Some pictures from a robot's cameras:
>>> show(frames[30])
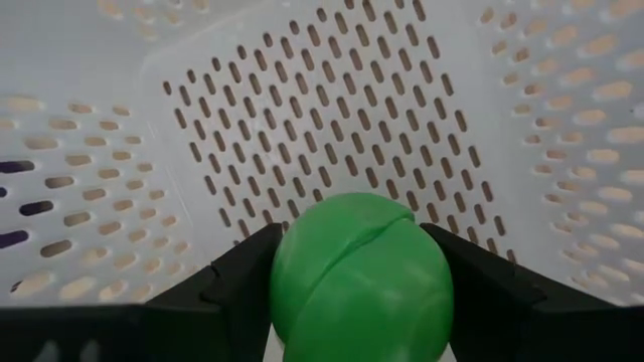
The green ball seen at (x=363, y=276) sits 6.8cm from the camera.
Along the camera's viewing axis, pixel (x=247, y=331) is 7.3cm out.
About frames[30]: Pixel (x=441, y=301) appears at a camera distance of 7.1cm.
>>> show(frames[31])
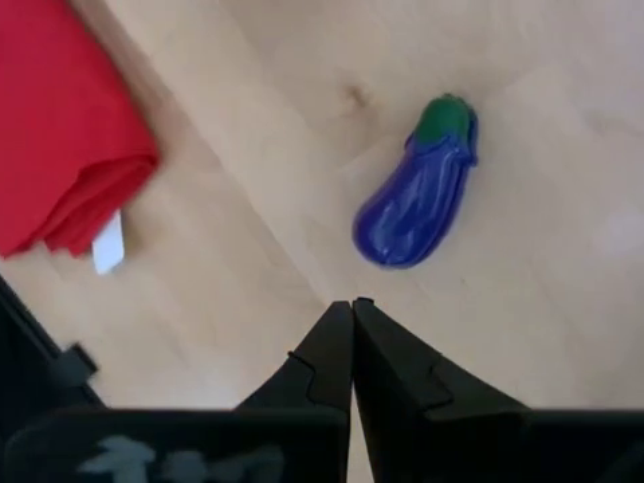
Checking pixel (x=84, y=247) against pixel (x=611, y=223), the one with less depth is pixel (x=611, y=223).
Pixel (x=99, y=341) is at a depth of 27.2cm.
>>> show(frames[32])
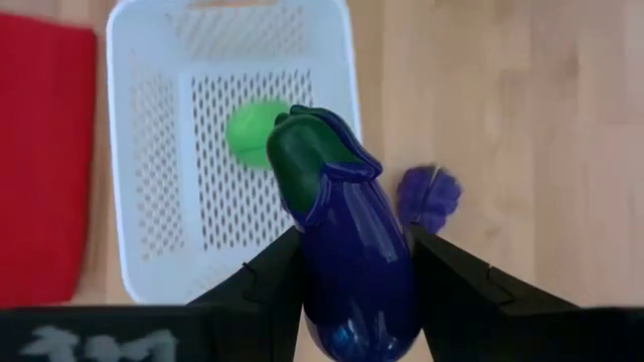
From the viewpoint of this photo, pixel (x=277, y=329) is 6.5cm away.
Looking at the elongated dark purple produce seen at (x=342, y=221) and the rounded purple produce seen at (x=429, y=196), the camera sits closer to the elongated dark purple produce.
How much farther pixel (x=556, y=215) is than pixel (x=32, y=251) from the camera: 4.8cm.
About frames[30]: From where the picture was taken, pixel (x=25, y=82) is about 11.8cm away.
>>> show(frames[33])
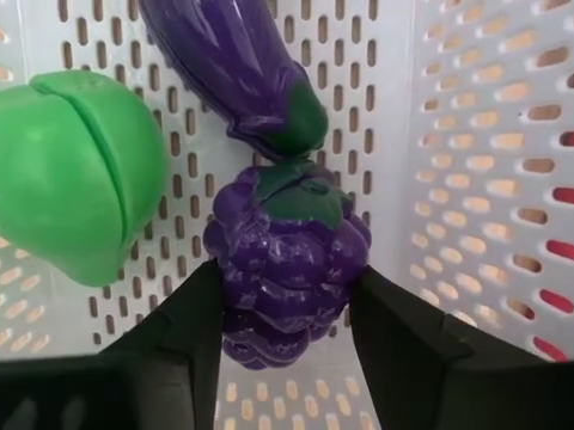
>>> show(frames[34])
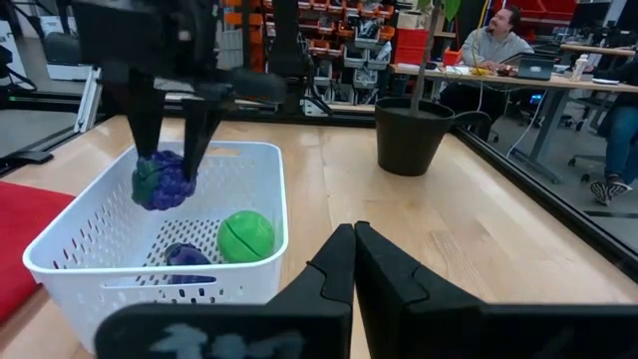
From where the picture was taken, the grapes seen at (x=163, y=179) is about 26.0cm away.
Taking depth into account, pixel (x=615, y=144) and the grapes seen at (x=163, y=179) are 287.7cm apart.
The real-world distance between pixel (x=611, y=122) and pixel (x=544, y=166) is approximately 54.5cm.
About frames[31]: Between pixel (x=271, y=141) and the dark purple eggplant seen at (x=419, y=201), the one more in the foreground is the dark purple eggplant seen at (x=419, y=201).
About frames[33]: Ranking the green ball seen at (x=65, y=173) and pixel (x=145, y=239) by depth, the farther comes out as pixel (x=145, y=239).
